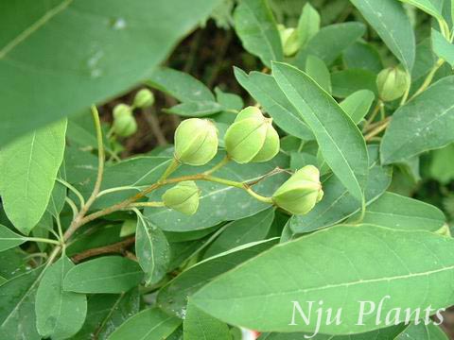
| the cluster of fruit capsule at 238,150 width, estimated | 0.039 m. |
| the green leaf at 219,195 aperture needed | 0.018 m. |
| the green leaf at 219,195 camera range | 0.274 m. |
| the green seed capsule at 252,137 depth (from camera) | 0.244 m. |
| width of the green seed capsule at 252,137 | 0.015 m. |
